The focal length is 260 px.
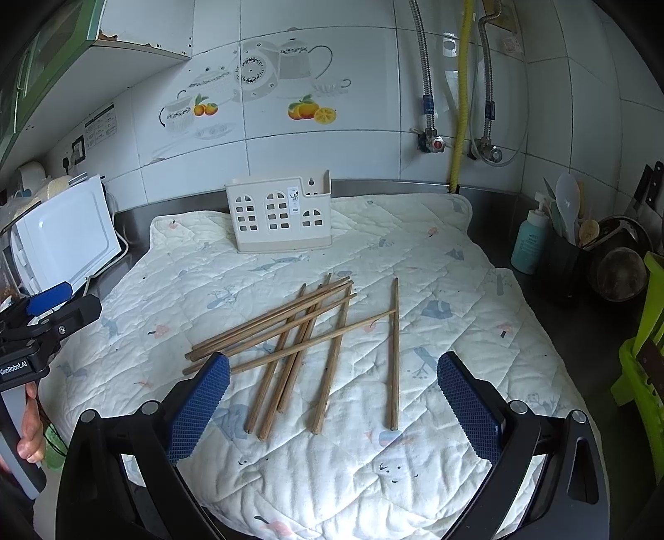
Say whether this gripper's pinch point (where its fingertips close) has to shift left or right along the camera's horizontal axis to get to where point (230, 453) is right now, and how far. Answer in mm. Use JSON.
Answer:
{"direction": "left", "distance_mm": 89}

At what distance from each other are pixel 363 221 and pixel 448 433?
1.434ft

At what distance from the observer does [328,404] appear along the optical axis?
21.8cm

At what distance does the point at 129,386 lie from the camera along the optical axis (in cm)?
21.9

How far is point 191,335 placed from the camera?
29.8 cm

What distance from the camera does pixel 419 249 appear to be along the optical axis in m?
0.47

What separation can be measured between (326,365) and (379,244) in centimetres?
30.6

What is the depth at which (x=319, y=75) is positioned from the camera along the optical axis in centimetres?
39.0

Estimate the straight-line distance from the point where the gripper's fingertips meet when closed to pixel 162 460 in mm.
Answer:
98

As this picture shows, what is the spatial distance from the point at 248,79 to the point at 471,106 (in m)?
0.47

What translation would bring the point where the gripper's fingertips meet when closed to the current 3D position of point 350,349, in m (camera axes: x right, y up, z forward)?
(0.020, -0.037, 0.145)

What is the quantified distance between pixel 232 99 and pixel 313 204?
1.034ft

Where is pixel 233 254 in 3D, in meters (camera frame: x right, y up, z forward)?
(-0.196, 0.056, 0.487)

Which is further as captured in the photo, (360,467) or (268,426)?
(268,426)

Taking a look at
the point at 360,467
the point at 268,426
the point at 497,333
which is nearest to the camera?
the point at 360,467

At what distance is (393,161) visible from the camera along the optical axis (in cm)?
48.8

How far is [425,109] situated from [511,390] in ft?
1.61

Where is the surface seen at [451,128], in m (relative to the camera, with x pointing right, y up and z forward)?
(0.256, 0.328, 0.427)

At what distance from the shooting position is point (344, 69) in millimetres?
380

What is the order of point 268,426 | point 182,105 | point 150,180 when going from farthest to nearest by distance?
point 150,180, point 182,105, point 268,426

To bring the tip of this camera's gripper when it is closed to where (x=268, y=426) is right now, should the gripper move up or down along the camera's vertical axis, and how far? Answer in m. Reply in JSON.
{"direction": "down", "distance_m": 0.091}

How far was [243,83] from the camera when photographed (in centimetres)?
39.7

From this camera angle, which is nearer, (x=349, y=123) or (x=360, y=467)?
(x=360, y=467)

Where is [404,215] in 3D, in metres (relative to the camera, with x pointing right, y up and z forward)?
(0.156, 0.142, 0.513)

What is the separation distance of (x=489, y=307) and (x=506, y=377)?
0.396 feet

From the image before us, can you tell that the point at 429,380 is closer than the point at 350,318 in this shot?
Yes

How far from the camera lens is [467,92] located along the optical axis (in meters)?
0.35
